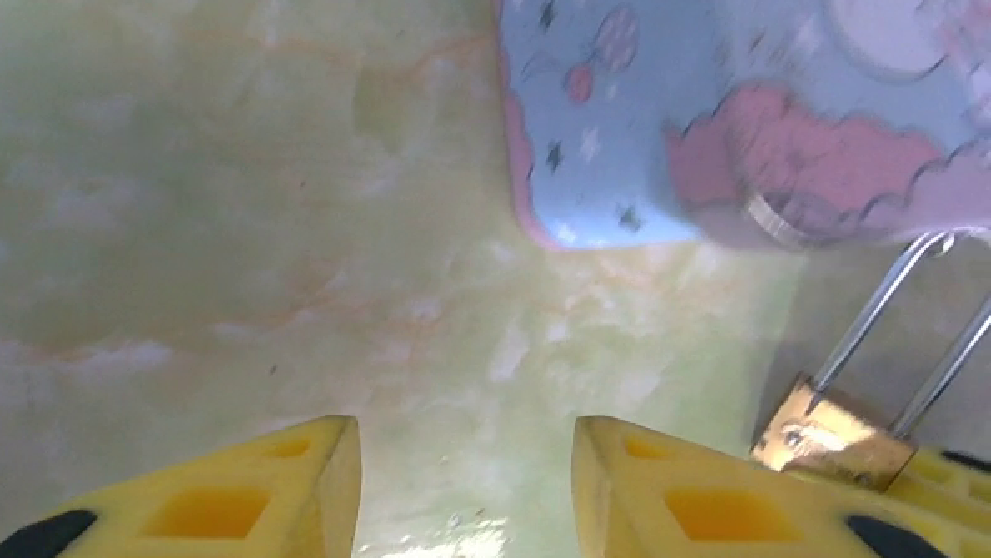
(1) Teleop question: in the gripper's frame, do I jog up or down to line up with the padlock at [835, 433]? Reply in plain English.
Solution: In the gripper's own frame, pointing straight at the padlock at [835, 433] requires the gripper to move down.
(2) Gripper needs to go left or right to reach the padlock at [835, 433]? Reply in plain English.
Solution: For alignment with the padlock at [835, 433], the direction of travel is right.
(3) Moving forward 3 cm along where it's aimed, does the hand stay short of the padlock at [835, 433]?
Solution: yep
